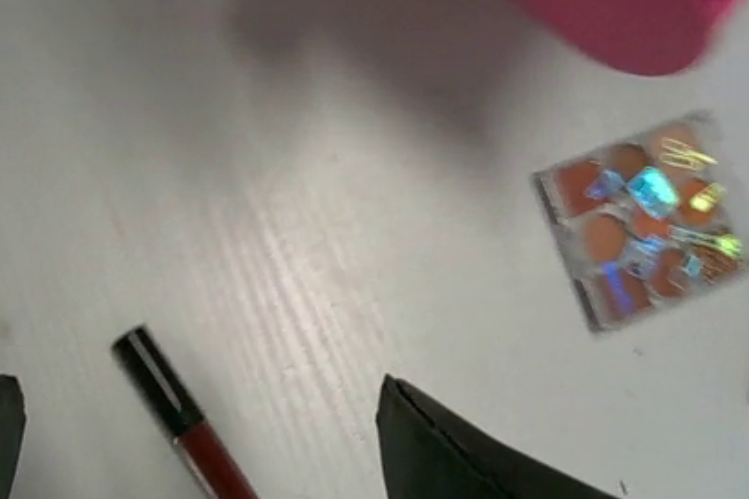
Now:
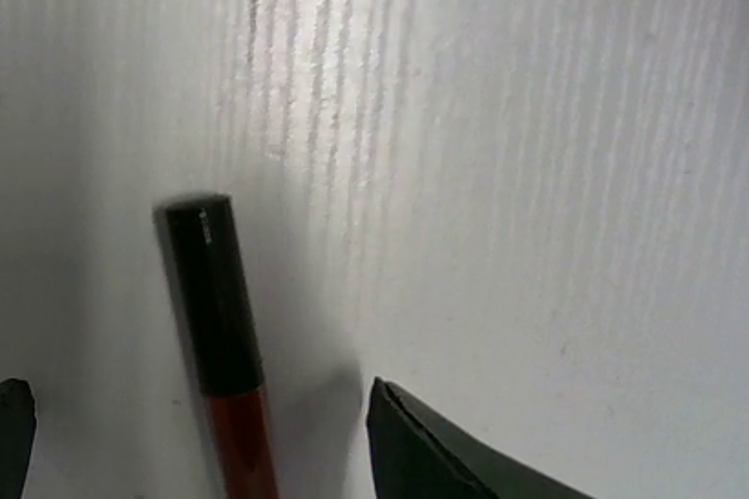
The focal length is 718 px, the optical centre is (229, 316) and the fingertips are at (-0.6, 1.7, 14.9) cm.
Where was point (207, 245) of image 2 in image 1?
[138, 350]
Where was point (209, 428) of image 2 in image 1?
[192, 465]
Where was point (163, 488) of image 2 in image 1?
out of view
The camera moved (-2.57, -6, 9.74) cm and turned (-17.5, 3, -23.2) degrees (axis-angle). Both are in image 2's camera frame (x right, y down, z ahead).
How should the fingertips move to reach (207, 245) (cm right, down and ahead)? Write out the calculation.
In image 1: (138, 350)
Lens distortion: small
Corrected for the turn = (138, 350) rotated by (17.5, -3, 23.2) degrees = (135, 83)
Disparity in y = 83 - 245 = -162 px
Pixels from centre = 83 - 316 = -233 px
Depth = (focal length * move down - pixels from centre * move ahead) / disparity = (718 * (-6) - (-233) * 9.74) / (-162) = (-4308 - (-2269.42)) / (-162) = -2038.58 / (-162) = 12.6 cm
Right of the camera = (x - centre x) * depth / focal length = (207 - 229) * 12.6 / 718 = -0.4 cm
Down from the camera = (y - centre y) * depth / focal length = (245 - 316) * 12.6 / 718 = -1.2 cm
From the fingertips = (right, down, depth) - fingertips = (-0.4, -1.2, 12.6) - (-0.6, 1.7, 14.9) = (0.2, -2.9, -2.3) cm
Is that point where the fingertips would close? no
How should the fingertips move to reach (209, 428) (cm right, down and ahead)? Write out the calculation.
In image 1: (192, 465)
Lens distortion: small
Corrected for the turn = (192, 465) rotated by (17.5, -3, 23.2) degrees = (144, 215)
Disparity in y = 215 - 428 = -213 px
Pixels from centre = 215 - 316 = -101 px
Depth = (focal length * move down - pixels from centre * move ahead) / disparity = (718 * (-6) - (-101) * 9.74) / (-213) = (-4308 - (-983.74)) / (-213) = -3324.26 / (-213) = 15.6 cm
Right of the camera = (x - centre x) * depth / focal length = (209 - 229) * 15.6 / 718 = -0.4 cm
Down from the camera = (y - centre y) * depth / focal length = (428 - 316) * 15.6 / 718 = 2.4 cm
From the fingertips = (right, down, depth) - fingertips = (-0.4, 2.4, 15.6) - (-0.6, 1.7, 14.9) = (0.2, 0.7, 0.7) cm
Is that point where the fingertips would close? maybe
